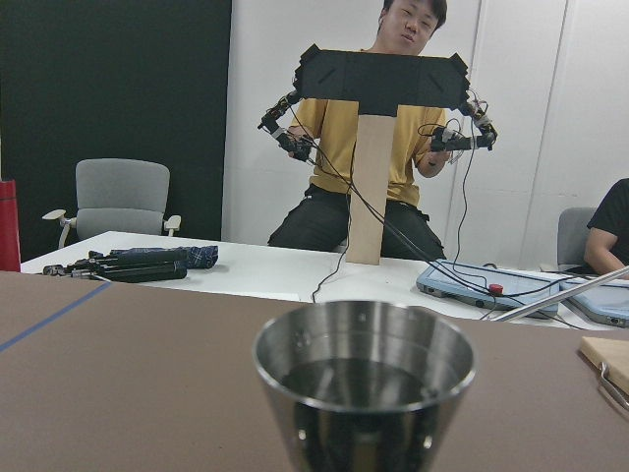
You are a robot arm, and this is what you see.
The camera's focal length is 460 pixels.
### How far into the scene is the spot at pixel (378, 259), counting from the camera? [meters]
1.248 m

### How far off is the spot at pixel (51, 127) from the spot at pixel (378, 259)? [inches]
77.7 in

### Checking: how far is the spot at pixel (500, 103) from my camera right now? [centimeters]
236.9 cm

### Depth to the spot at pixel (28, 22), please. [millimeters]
2227 mm

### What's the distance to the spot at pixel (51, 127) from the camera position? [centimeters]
233.6 cm

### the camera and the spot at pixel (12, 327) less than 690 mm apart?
yep

